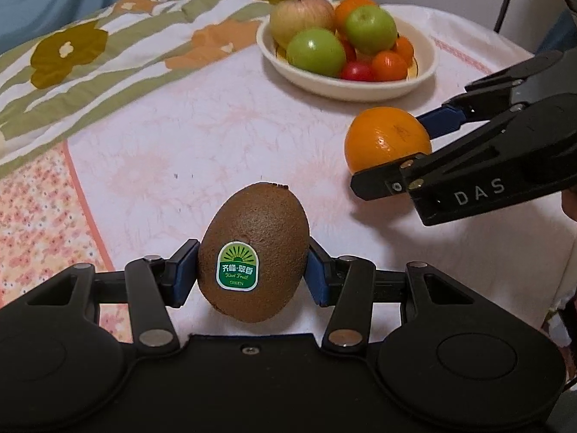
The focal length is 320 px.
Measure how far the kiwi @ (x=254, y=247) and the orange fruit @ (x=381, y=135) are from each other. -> roughly 104 millimetres
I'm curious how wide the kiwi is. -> roughly 45 millimetres
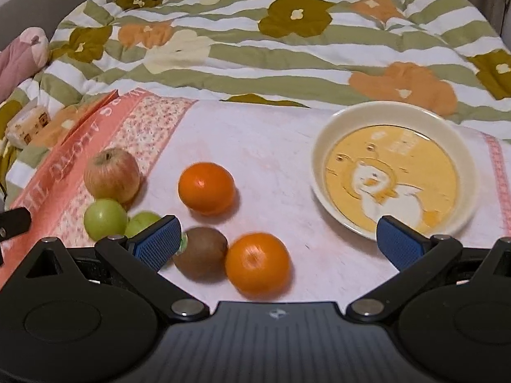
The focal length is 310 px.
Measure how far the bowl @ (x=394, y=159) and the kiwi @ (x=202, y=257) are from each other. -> roughly 243 millimetres
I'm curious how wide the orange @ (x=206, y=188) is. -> roughly 62 millimetres
